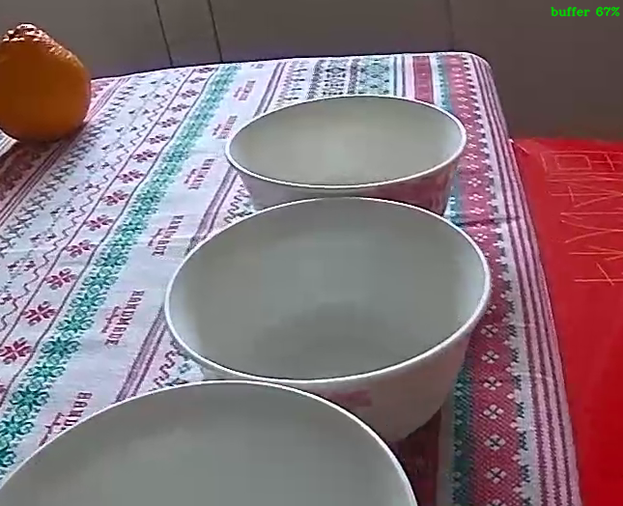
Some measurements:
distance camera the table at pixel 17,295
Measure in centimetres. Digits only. 35.4
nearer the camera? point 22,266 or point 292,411 point 292,411
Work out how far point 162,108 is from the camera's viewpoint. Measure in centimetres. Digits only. 55.2
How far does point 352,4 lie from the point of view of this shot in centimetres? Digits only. 111.6
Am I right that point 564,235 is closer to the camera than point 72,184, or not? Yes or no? yes
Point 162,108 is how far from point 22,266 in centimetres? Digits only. 21.7
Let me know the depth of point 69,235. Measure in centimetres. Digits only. 40.0
